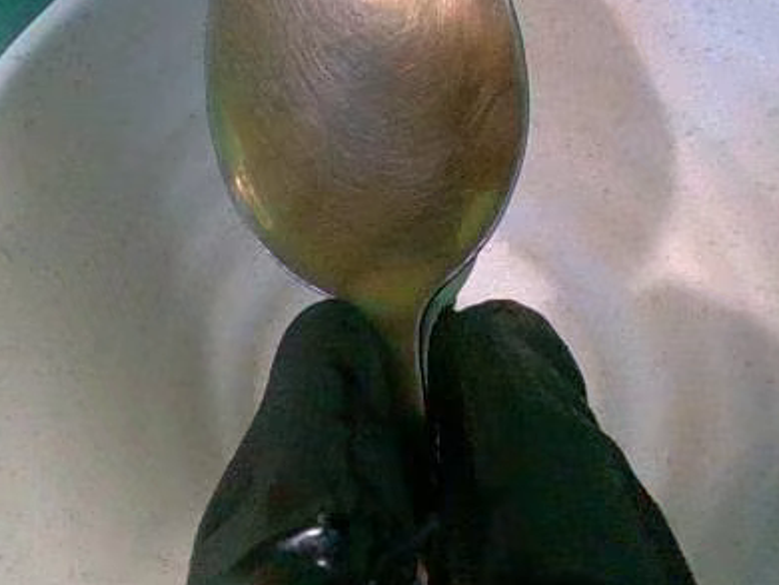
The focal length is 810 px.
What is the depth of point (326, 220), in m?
0.09
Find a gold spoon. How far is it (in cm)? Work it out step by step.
Location: (366, 48)
Endpoints: (210, 110), (526, 110)
Span in pixels = 526 − 210 = 316 px
True span ≈ 3.8 cm
Depth = focal length × true span / span in pixels = 810 × 3.8 / 316 = 9.7 cm
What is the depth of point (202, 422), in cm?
14.7
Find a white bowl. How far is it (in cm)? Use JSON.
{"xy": [750, 308], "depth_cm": 13.0}
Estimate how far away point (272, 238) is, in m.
0.10
